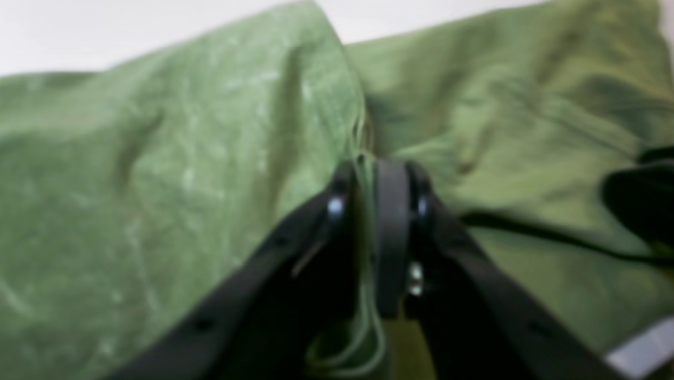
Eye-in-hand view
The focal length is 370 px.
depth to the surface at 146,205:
15.6 cm
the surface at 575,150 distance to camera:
18.3 cm
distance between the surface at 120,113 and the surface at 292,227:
11.6 cm
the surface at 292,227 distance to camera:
9.2 cm
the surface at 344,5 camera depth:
23.0 cm
